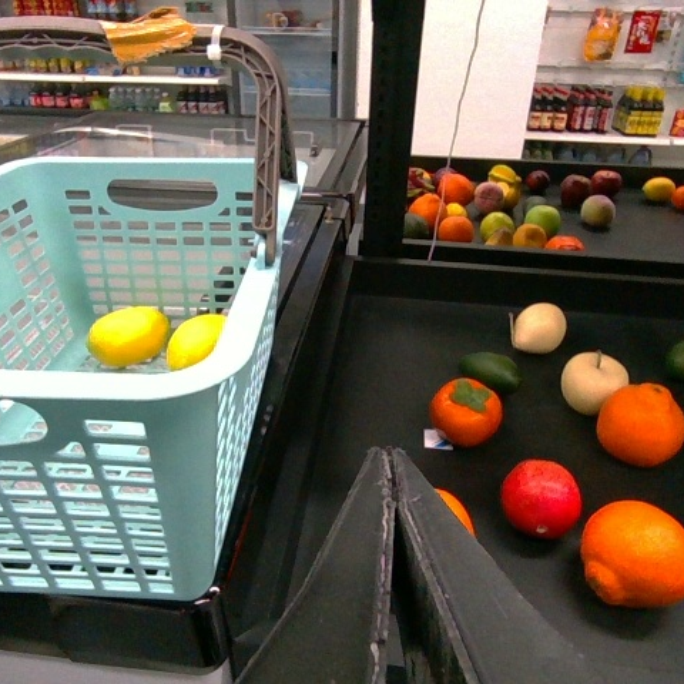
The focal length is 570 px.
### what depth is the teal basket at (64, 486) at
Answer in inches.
10.7

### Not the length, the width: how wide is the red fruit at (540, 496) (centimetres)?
7.8

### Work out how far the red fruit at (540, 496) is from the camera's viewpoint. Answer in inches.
21.8

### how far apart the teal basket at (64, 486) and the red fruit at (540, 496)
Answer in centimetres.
44.3

